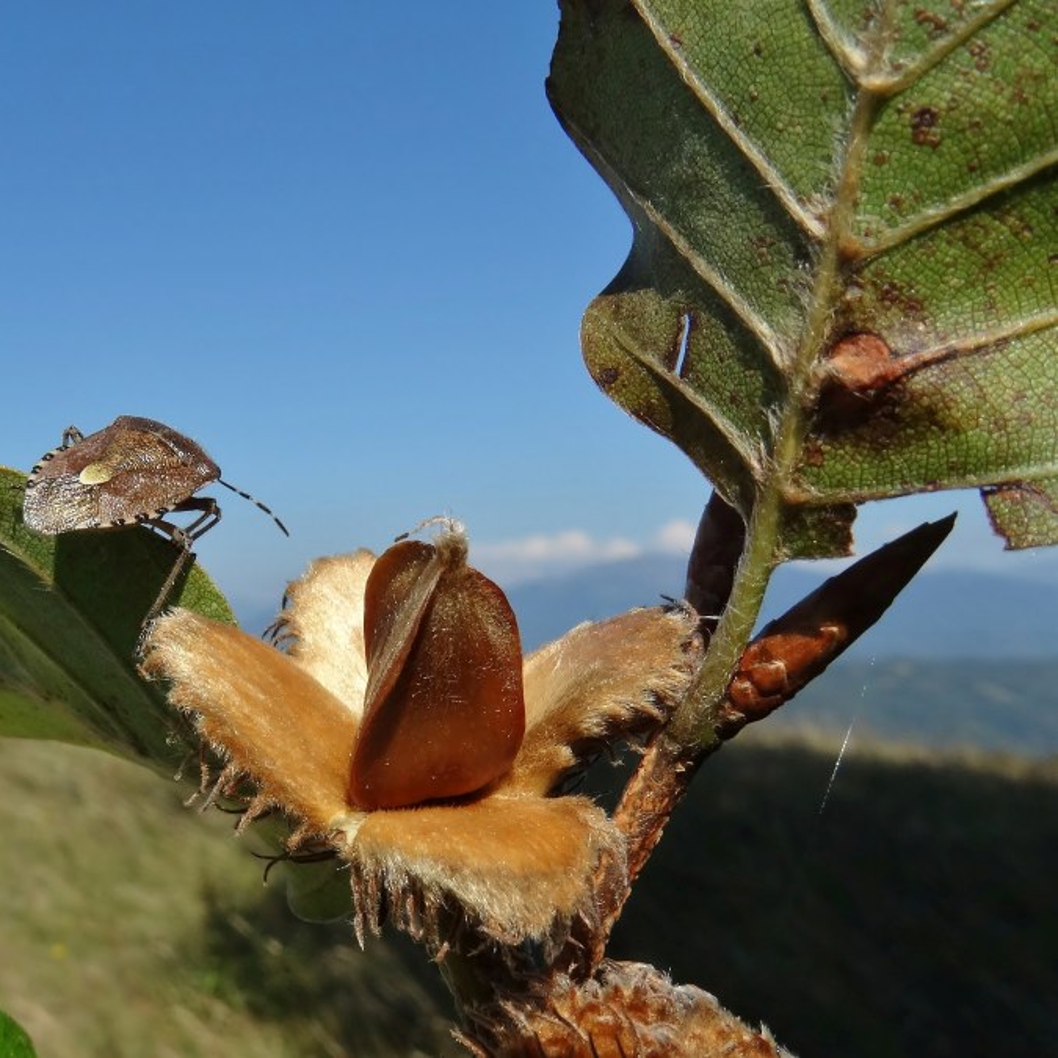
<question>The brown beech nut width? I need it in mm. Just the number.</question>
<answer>8</answer>
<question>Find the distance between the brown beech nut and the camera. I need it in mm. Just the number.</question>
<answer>92</answer>
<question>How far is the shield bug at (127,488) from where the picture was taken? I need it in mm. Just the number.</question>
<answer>119</answer>
